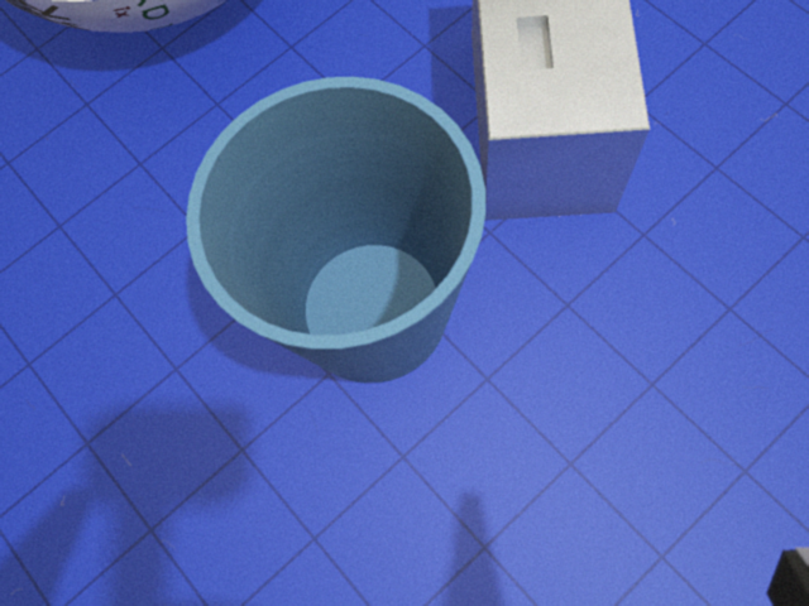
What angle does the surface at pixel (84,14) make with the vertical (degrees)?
approximately 10 degrees
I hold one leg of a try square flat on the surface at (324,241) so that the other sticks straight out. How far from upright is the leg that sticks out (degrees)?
approximately 82 degrees
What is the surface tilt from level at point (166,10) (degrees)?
approximately 72 degrees
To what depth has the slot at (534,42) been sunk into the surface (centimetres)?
approximately 0.5 centimeters
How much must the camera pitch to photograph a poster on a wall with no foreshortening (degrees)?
approximately 70 degrees
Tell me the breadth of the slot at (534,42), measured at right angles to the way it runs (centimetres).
approximately 0.9 centimeters
